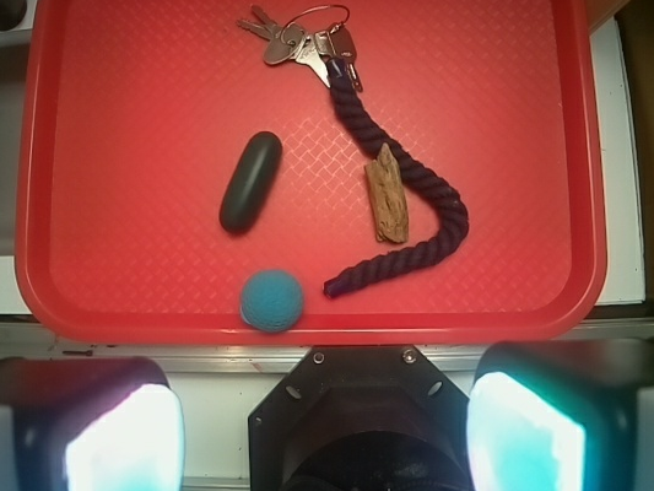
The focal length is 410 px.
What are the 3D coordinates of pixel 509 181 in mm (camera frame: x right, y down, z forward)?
(131, -46, 288)

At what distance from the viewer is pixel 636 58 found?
0.29 m

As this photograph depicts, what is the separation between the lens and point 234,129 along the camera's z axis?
0.932ft

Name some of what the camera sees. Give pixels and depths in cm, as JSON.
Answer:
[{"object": "light-blue knitted ball", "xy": [273, 301], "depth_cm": 25.7}, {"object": "red tray", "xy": [124, 79], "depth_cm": 28.3}, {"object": "plastic pickle", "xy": [252, 183], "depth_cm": 26.3}]

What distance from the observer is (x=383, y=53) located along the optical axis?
0.946ft

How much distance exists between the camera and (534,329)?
26.9 cm

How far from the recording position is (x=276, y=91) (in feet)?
0.94

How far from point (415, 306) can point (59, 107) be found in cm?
29.7

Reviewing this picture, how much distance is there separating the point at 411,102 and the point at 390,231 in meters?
0.10

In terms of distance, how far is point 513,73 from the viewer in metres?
0.29

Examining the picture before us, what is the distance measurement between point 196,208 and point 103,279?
83 millimetres

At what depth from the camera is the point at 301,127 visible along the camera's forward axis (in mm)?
286

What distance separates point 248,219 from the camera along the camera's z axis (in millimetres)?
271

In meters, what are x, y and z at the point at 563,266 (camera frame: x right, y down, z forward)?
(0.169, 0.016, 0.287)

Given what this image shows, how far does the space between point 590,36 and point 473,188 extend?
162 mm
